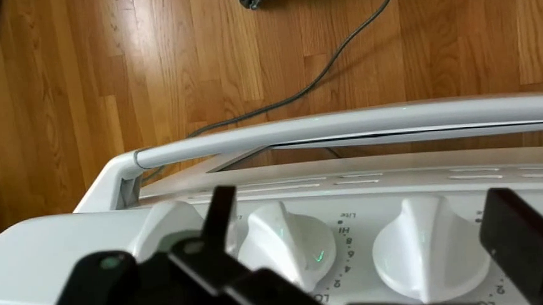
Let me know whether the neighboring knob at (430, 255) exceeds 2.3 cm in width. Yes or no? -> yes
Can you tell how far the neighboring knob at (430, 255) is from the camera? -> approx. 19.2 cm
